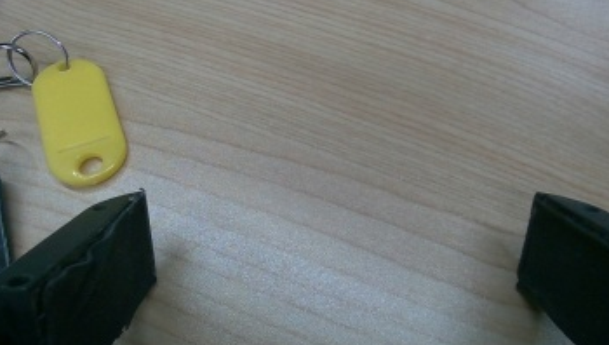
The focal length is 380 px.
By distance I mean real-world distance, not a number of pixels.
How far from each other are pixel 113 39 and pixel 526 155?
14.2 cm

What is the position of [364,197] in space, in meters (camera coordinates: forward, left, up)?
(0.106, -0.017, -0.007)

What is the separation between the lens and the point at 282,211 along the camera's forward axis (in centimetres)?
10.4

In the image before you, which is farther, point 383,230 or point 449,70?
point 449,70

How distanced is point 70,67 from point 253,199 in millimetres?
78

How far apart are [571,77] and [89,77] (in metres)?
0.161

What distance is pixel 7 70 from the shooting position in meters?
0.127

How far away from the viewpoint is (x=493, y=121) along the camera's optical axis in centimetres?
12.0

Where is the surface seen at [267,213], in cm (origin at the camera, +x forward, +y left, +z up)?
(10.4, 1.0, -1.1)

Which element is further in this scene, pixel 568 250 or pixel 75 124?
pixel 75 124

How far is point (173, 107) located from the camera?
12.0 centimetres

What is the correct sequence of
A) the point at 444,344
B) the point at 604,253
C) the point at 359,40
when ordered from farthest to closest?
the point at 359,40 → the point at 444,344 → the point at 604,253

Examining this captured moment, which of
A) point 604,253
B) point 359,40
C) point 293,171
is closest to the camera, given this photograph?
point 604,253

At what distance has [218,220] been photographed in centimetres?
10.2

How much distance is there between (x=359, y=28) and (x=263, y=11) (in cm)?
3.6

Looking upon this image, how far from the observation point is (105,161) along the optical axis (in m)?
0.108

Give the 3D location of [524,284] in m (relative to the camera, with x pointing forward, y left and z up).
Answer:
(0.094, -0.056, -0.028)

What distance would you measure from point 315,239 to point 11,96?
109 mm

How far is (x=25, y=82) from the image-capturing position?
0.402ft

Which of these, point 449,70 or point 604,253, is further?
point 449,70

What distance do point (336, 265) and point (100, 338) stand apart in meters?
0.055

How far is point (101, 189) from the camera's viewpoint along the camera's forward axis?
106 mm

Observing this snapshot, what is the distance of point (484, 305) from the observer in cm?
9.4
